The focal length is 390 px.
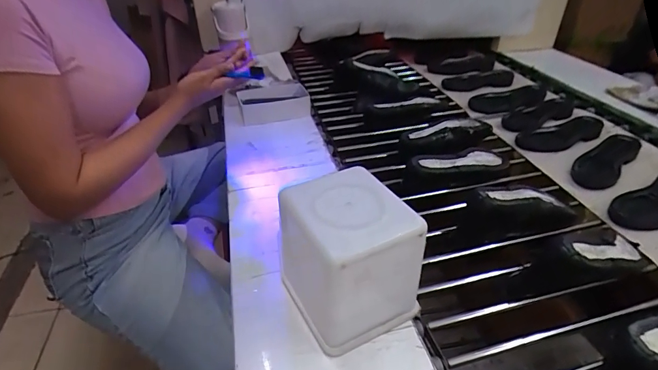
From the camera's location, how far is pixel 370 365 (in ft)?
1.510

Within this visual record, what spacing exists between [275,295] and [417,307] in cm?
19.9

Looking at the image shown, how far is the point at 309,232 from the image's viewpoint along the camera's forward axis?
1.400 feet

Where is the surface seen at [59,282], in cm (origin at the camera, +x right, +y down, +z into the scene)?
(-48.8, 17.6, 69.8)

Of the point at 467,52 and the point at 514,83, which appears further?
the point at 467,52

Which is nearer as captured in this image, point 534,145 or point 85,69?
point 85,69

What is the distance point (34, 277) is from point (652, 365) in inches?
74.19

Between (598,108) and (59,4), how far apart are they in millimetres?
1292

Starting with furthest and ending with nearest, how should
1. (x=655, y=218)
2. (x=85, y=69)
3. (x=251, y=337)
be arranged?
(x=655, y=218)
(x=85, y=69)
(x=251, y=337)

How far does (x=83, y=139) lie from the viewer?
635 mm

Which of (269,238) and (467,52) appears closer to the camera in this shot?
(269,238)

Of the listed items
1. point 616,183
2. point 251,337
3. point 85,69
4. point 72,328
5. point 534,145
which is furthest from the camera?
point 72,328

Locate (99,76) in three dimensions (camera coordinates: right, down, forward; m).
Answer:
(-0.390, -0.184, 0.658)

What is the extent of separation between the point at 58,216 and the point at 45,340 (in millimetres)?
1177

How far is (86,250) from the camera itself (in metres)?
0.681

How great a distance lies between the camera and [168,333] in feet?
2.183

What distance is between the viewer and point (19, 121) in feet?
1.644

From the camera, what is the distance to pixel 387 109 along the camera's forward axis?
1.028 m

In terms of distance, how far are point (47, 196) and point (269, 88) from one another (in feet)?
2.255

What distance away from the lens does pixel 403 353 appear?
18.49 inches

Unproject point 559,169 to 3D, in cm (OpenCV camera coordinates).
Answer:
(50.8, -3.3, 84.9)

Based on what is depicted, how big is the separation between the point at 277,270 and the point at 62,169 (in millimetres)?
338

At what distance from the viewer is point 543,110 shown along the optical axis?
3.568 feet
